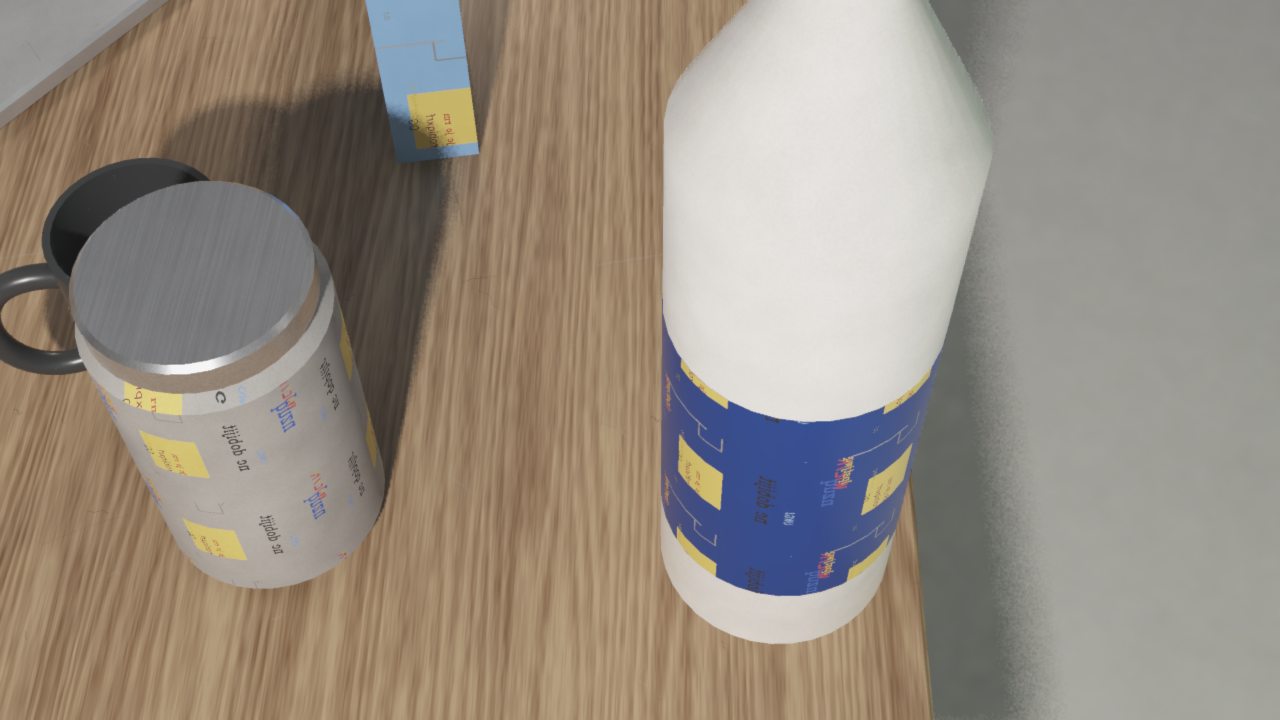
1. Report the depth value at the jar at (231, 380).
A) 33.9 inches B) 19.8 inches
B) 19.8 inches
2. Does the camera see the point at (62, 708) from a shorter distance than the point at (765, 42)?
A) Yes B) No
B) No
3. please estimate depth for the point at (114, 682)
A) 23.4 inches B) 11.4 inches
A) 23.4 inches
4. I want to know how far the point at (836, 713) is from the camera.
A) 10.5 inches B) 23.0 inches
B) 23.0 inches
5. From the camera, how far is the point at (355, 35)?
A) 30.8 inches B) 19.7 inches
A) 30.8 inches
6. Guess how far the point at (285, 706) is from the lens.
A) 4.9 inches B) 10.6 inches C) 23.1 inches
C) 23.1 inches
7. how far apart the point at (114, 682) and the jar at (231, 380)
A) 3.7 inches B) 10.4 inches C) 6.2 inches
C) 6.2 inches
